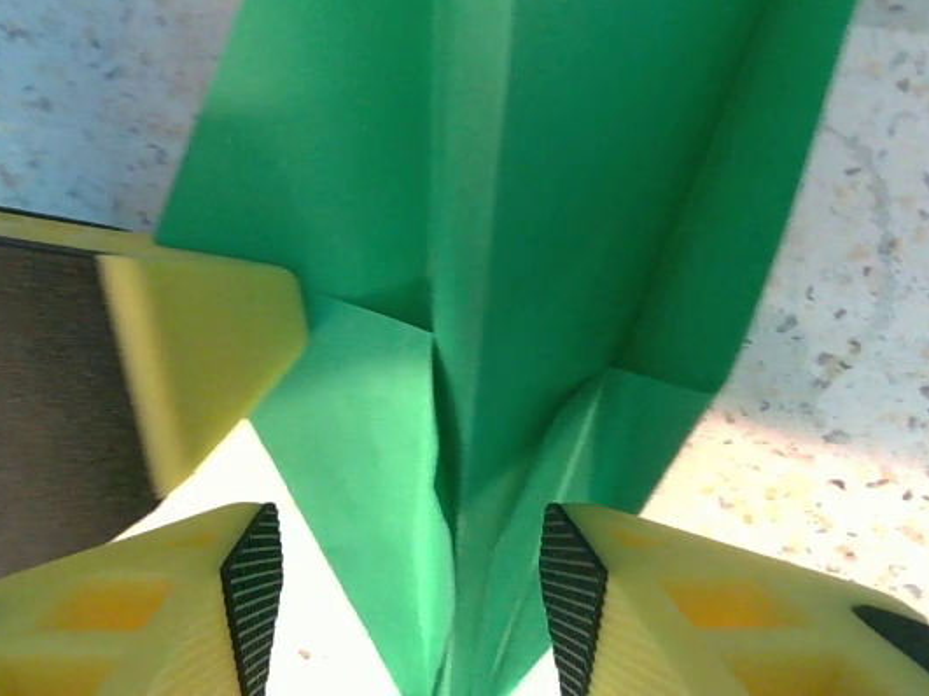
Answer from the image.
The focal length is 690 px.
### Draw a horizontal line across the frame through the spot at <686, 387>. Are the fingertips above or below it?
below

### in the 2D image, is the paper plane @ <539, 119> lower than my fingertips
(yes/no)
no

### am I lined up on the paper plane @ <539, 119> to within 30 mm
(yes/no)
no

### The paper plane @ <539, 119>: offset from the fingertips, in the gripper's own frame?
right 21 mm, up 47 mm, forward 44 mm

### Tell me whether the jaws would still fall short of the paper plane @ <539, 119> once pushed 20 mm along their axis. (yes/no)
yes

